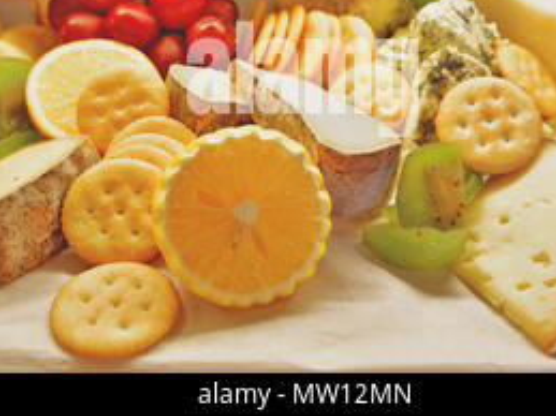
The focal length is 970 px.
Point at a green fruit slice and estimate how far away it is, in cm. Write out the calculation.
Pixel: (413, 245)
Endpoints: (363, 243), (462, 249)
Apparent size = √((462 − 363)² + (249 − 243)²) = 99 px
Actual size ≈ 4.0 cm
Distance = focal length × actual size / apparent size = 970 × 4.0 / 99 = 39.2 cm
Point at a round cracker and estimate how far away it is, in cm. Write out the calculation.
Pixel: (114, 312)
Endpoints: (50, 327), (179, 296)
Apparent size = √((179 − 50)² + (327 − 296)²) = 133 px
Actual size ≈ 5.0 cm
Distance = focal length × actual size / apparent size = 970 × 5.0 / 133 = 36.5 cm
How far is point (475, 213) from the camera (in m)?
0.411
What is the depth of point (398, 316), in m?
0.372
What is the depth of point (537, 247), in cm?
38.6
